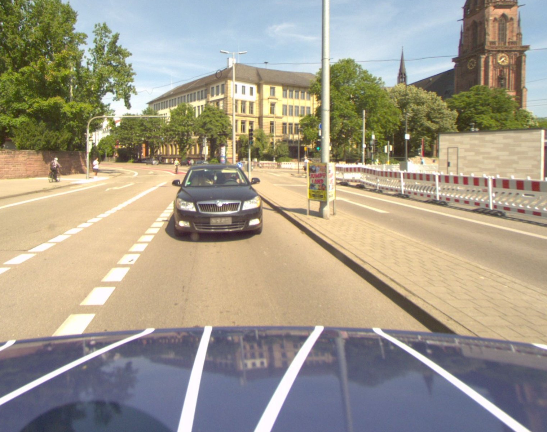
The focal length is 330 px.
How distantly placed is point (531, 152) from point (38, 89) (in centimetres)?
3296

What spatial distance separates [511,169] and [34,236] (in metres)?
18.7

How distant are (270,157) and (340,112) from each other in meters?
15.7

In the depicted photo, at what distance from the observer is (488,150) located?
1706cm

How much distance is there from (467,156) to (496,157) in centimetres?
107

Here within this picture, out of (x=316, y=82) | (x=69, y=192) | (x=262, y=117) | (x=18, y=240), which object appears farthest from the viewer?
(x=262, y=117)

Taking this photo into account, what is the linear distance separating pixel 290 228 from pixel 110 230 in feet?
14.2

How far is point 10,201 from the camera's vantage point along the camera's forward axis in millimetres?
12189

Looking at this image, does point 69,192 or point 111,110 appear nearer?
point 69,192

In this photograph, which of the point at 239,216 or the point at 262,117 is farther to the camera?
the point at 262,117

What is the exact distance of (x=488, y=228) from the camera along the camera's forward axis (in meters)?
9.28

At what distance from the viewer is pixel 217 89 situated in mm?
71618

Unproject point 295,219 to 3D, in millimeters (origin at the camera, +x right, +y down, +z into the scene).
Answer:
(439, 60, 8376)

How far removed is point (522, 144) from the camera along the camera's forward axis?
16232 millimetres

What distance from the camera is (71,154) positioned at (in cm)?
2837

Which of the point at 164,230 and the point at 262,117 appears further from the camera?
the point at 262,117

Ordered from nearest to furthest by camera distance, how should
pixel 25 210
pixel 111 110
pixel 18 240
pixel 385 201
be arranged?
1. pixel 18 240
2. pixel 25 210
3. pixel 385 201
4. pixel 111 110

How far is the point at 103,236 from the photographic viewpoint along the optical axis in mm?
6914

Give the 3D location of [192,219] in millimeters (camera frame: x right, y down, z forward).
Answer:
(-1556, 78, 6049)

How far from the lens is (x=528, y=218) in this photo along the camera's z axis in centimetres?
998

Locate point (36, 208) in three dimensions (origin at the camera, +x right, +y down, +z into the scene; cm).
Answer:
(-857, -15, 1053)

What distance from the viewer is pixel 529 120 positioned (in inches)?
3426

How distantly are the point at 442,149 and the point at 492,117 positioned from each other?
7594 cm
